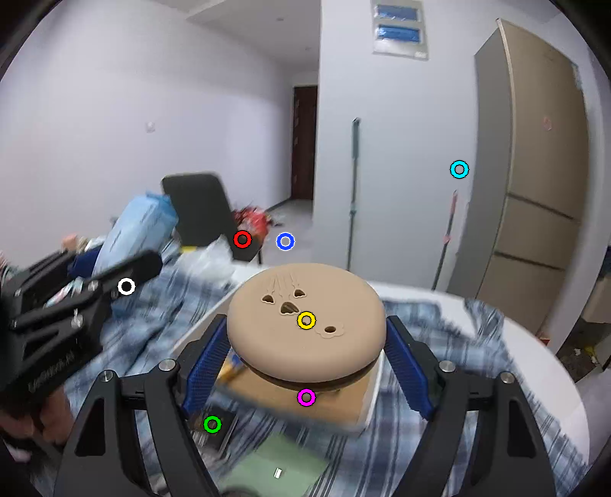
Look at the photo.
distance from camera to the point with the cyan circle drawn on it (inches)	42
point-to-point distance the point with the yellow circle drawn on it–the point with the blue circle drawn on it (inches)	102
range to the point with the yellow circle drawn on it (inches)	4
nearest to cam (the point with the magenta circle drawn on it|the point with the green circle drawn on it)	point with the green circle drawn on it
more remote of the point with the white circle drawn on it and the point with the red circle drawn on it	point with the red circle drawn on it
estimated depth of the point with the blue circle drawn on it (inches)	106
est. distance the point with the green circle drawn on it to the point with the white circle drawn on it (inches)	7
